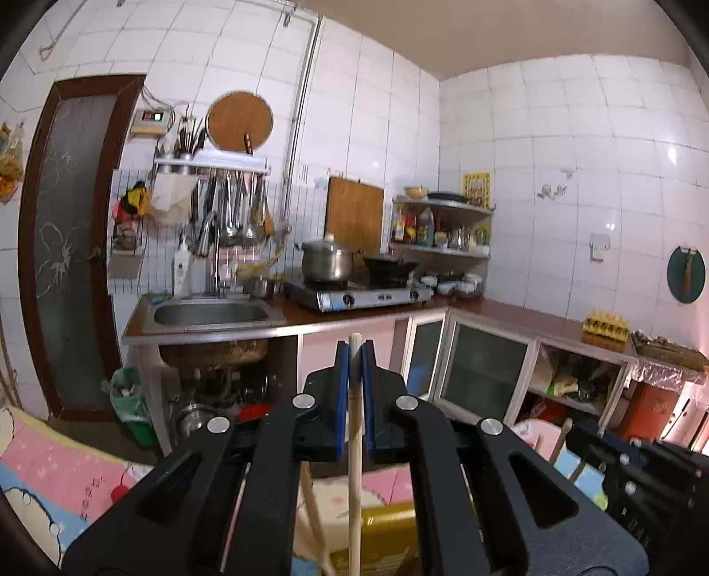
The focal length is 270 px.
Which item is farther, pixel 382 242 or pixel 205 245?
pixel 382 242

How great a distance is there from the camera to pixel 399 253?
1.961 meters

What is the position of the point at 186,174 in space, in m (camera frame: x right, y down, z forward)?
(-0.735, -0.472, 0.975)

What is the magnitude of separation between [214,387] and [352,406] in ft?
4.176

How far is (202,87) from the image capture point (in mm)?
990

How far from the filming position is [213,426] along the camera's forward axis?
6.0 cm

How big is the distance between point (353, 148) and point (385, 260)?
79.9cm

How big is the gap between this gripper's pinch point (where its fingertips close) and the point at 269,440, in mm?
75

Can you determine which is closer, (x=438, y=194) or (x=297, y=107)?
(x=297, y=107)

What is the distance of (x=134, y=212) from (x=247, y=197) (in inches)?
22.70

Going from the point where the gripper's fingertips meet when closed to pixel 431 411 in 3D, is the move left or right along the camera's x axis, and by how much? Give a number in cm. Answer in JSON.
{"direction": "right", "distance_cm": 2.2}

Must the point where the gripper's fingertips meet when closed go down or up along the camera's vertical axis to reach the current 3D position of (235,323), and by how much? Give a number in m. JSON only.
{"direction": "down", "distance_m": 0.105}

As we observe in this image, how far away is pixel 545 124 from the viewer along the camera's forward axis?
4.439 feet

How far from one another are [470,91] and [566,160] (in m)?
1.057

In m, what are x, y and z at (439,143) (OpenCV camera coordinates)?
(0.759, -1.232, 2.127)

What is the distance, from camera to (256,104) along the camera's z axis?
3.857 ft

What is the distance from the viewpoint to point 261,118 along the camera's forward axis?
1.217 m

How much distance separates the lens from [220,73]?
3.354ft

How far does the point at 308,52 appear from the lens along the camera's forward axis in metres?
1.268

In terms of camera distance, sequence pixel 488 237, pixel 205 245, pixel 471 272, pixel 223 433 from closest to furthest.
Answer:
1. pixel 223 433
2. pixel 205 245
3. pixel 488 237
4. pixel 471 272

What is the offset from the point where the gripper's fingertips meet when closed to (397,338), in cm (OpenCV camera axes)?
(21.3, 24.2, 119.6)

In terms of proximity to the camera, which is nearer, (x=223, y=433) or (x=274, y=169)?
(x=223, y=433)

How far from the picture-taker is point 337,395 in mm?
78

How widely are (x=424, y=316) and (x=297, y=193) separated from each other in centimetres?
95.4

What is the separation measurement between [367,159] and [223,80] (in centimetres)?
106.1

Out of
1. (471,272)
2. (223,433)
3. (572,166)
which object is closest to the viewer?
(223,433)

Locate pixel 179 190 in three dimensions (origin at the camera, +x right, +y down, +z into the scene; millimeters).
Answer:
(-749, -392, 953)
